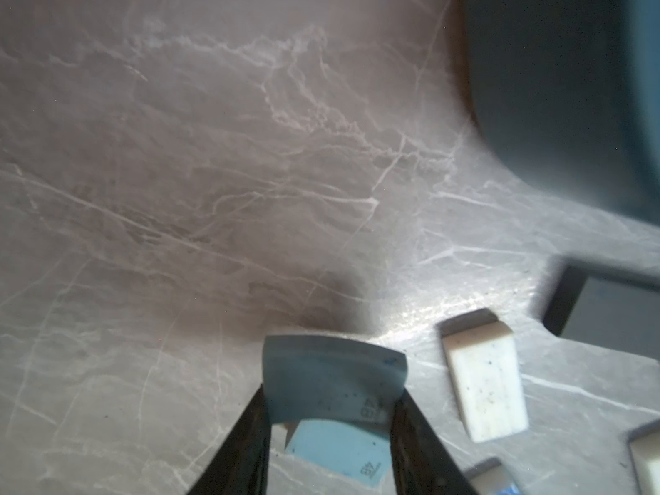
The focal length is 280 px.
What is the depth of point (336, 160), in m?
0.10
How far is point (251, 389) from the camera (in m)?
0.12
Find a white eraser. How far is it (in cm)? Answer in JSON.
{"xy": [479, 350], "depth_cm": 10.5}
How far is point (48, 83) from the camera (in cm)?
9.1
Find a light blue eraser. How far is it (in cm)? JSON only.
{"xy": [351, 450], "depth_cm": 11.7}
